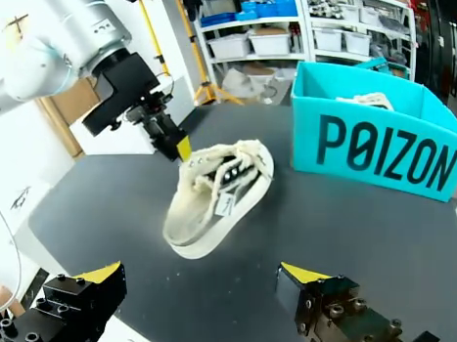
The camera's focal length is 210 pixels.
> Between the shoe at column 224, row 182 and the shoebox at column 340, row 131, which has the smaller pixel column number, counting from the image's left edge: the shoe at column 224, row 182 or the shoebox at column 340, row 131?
the shoe
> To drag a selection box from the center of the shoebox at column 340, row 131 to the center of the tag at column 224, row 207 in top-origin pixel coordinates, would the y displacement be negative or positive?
positive
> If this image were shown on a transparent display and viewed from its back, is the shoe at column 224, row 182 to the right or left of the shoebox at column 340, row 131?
right
